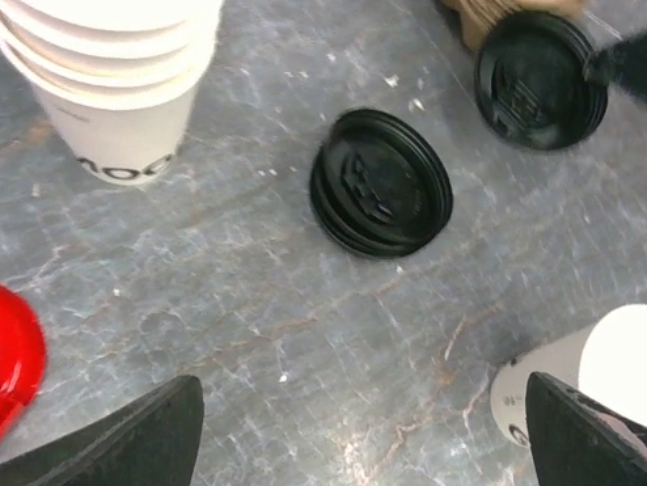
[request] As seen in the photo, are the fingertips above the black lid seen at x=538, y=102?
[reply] No
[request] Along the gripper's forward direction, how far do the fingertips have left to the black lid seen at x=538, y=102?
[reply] 251 mm
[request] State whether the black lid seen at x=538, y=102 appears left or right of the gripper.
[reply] Right
